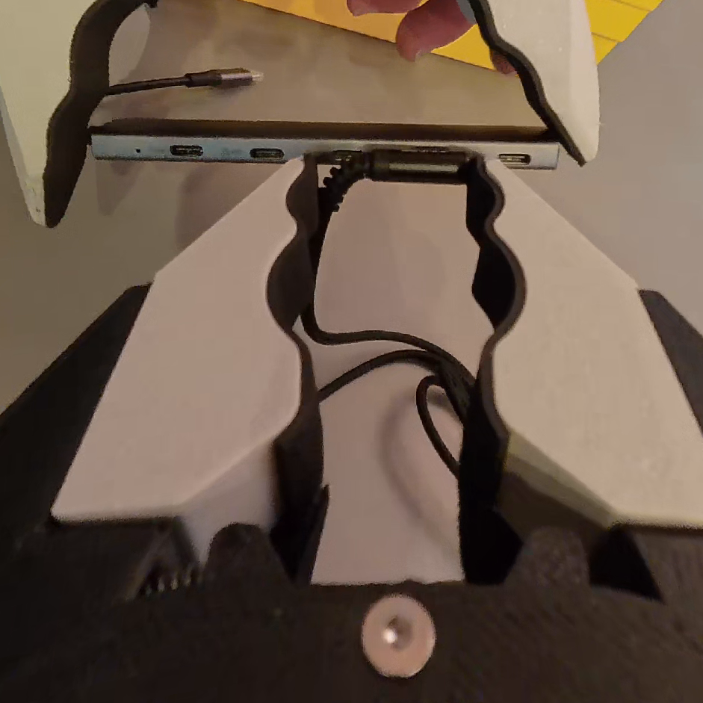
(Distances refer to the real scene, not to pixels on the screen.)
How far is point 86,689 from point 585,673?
0.127ft

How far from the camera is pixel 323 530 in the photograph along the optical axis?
22.5 centimetres

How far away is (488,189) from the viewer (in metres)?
0.11

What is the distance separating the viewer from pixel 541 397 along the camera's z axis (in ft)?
0.25

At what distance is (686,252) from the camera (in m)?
0.35

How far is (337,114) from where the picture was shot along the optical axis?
1.023 ft

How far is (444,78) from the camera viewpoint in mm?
354

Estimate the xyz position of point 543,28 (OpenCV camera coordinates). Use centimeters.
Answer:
(4.6, -7.6, 12.5)

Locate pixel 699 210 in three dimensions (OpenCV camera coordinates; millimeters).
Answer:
(234, -96, 374)

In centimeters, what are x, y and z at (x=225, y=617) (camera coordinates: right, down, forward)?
(-1.0, 2.1, 5.8)

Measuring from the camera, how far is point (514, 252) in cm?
9.7

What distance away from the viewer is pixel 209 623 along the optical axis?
5.7cm

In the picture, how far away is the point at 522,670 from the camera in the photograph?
53mm
